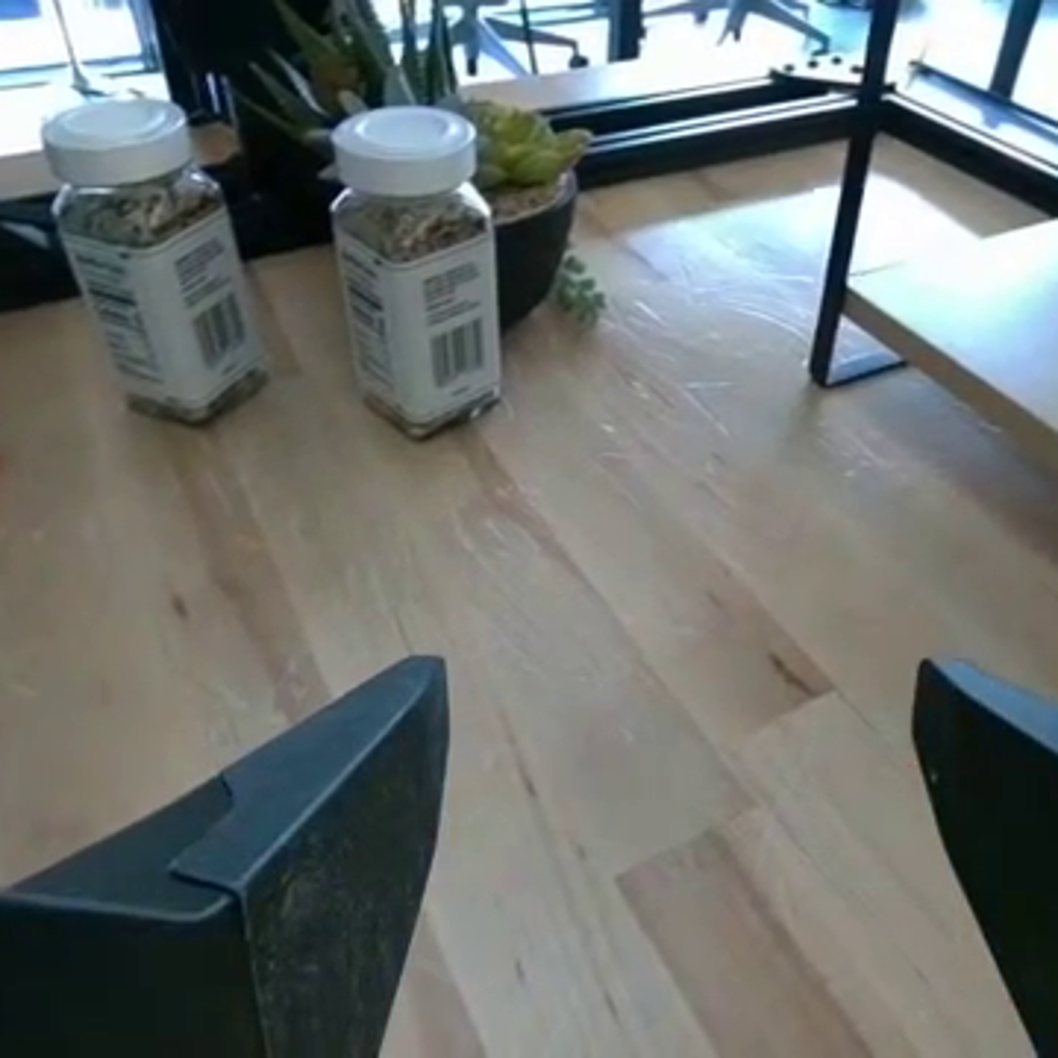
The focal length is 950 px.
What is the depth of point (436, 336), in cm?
33.2
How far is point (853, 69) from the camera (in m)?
0.630
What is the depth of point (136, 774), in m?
0.251
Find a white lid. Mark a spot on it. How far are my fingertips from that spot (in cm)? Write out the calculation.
Where the fingertips would meet: at (688, 693), depth ≈ 10.9 cm
White lid: at (407, 145), depth ≈ 29.6 cm
Ahead = object depth - fingertip depth = 29.6 - 10.9 = 18.7 cm
Right of the fingertips ≈ -7.0 cm
Down from the fingertips ≈ -13.9 cm
Distance = √(ahead² + right² + down²) = √(18.7² + (-7.0)² + (-13.9)²) = 24.3 cm
